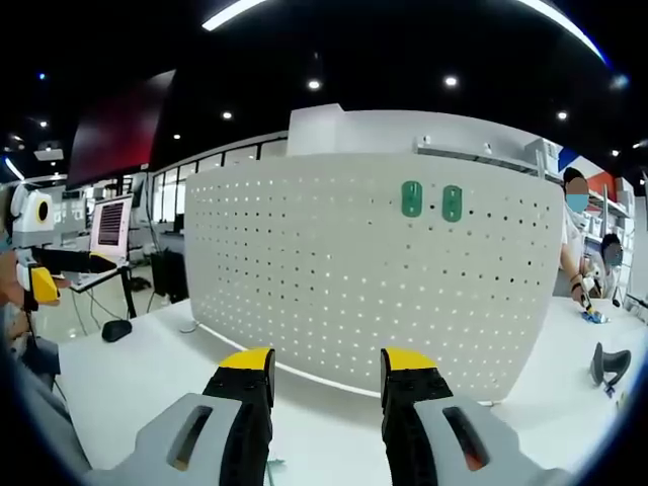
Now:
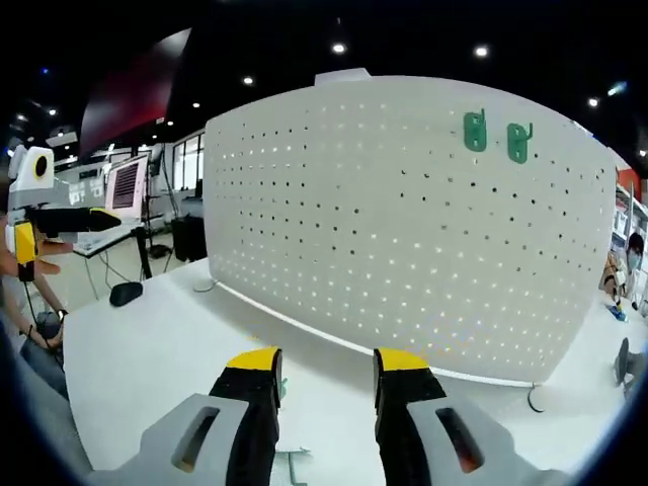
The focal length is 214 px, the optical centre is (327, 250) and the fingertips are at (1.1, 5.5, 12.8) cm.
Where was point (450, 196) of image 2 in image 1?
[389, 257]
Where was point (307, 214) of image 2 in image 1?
[278, 256]
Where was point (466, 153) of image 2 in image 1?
[403, 219]
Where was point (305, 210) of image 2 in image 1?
[276, 253]
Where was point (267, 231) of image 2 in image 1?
[243, 271]
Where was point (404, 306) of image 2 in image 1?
[375, 335]
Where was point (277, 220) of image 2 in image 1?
[253, 261]
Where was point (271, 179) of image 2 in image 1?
[246, 225]
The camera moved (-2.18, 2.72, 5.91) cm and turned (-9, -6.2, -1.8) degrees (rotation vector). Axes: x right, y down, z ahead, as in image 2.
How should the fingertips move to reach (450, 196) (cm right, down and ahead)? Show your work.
In image 1: (389, 257)
Lens distortion: too large to triangulate
Depth by eye ≈ 19.2 cm
Right of the camera ≈ 12.8 cm
Down from the camera ≈ -5.6 cm
Offset = (right, down, depth) − fingertips = (12.8, -5.6, 19.2) − (1.1, 5.5, 12.8) = (11.7, -11.1, 6.4) cm
Would the fingertips close on that exact spot? no
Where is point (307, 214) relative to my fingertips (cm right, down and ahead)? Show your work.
In image 1: (278, 256)
Lens distortion: small
Without the rotation = (278, 256) rotated by (9, 6.2, 1.8) degrees = (302, 221)
Disparity in y = 221 − 214 = 7 px, too small to triangulate
Depth by eye ≈ 28.1 cm
Right of the camera ≈ -2.7 cm
Down from the camera ≈ -4.9 cm
Offset = (right, down, depth) − fingertips = (-2.7, -4.9, 28.1) − (1.1, 5.5, 12.8) = (-3.8, -10.4, 15.3) cm
Would the fingertips close on that exact spot? no
